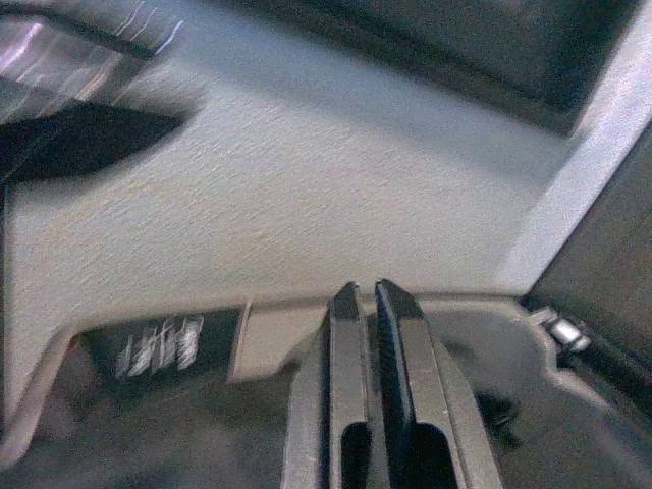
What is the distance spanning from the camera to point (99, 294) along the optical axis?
401 millimetres

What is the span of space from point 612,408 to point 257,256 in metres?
0.340

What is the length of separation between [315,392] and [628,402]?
0.328 m

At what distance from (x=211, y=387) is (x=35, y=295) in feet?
0.874

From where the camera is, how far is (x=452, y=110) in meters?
0.469

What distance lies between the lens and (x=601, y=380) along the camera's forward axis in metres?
0.314

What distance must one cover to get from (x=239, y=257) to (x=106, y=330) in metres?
0.214

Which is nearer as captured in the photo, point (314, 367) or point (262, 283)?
point (314, 367)

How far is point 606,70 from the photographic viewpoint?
1.639 ft

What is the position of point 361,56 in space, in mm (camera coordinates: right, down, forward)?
(34, -175, 393)

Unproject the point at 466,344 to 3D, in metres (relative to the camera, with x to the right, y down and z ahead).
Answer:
(0.117, 0.087, 0.341)

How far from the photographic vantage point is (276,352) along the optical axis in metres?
0.249

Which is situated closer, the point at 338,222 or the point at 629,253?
the point at 629,253

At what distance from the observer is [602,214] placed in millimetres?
355

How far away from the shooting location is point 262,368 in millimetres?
234

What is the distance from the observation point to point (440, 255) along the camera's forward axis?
560mm

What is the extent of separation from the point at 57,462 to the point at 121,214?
262mm

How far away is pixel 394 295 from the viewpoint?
100 mm

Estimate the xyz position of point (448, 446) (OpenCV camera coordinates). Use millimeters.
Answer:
(20, 33, 65)

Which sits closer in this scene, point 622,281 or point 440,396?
point 440,396

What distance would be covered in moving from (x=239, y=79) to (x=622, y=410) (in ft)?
1.320

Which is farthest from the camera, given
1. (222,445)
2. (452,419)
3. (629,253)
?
(629,253)

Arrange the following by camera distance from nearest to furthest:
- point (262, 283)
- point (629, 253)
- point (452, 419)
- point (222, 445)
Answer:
point (452, 419)
point (222, 445)
point (629, 253)
point (262, 283)
